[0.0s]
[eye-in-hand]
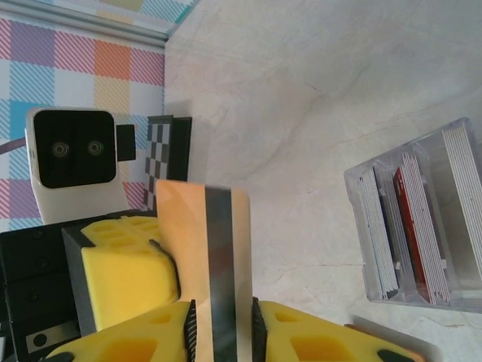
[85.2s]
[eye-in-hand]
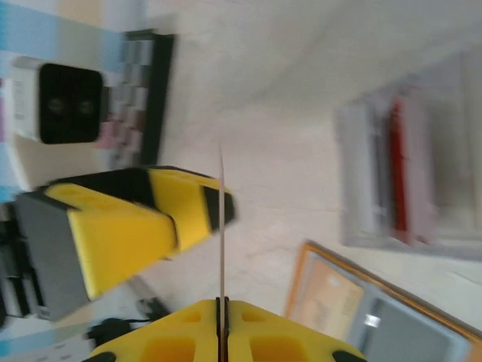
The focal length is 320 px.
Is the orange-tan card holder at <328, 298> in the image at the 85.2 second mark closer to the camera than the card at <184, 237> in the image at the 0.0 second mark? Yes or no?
no

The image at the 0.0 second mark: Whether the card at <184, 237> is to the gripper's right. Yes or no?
no

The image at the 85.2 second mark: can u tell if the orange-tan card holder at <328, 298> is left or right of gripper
right

